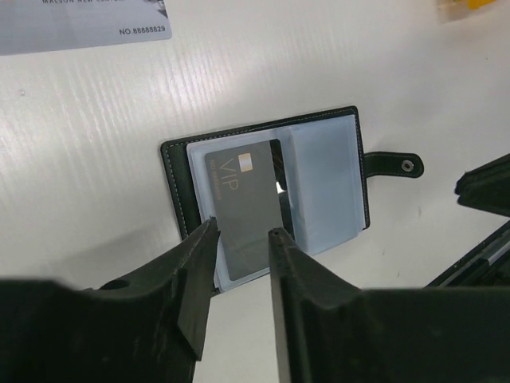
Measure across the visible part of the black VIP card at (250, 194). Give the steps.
Real size ≈ 8.3 cm
Opposite edges: (241, 147), (265, 267)
Size in pixels = √((265 - 241)² + (267 - 147)²) = 122 px
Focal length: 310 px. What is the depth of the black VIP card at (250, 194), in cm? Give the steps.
Depth = focal length · real size / size in pixels = 310 · 8.3 / 122 = 21.1 cm
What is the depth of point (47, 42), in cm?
15.1
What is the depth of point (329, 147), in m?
0.232
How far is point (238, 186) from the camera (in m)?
0.200
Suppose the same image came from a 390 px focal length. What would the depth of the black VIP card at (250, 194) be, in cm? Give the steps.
Depth = focal length · real size / size in pixels = 390 · 8.3 / 122 = 26.5 cm
